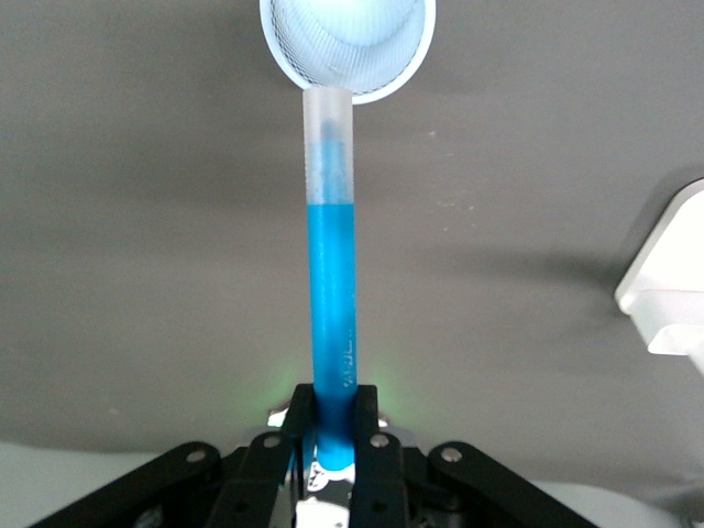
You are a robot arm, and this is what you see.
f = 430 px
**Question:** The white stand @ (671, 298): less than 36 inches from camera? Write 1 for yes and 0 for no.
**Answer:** 1

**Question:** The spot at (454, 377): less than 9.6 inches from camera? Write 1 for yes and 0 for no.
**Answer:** 0

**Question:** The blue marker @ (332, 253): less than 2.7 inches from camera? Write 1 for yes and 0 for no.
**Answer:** 0

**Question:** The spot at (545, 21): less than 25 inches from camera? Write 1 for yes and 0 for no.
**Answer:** 1

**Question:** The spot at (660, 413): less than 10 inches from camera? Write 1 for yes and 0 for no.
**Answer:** 0

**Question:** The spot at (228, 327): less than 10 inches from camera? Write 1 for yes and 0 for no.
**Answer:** 0

